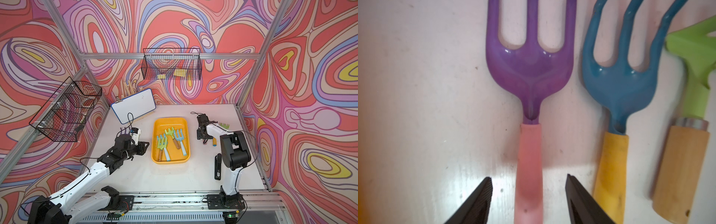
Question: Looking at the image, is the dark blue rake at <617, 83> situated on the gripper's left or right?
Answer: right

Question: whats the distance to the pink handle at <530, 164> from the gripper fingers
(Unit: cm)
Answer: approx. 1.5 centimeters

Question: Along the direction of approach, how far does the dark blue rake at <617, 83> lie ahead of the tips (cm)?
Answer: approx. 4.8 centimeters

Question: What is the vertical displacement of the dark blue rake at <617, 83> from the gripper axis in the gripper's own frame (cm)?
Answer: 5.9 centimeters up

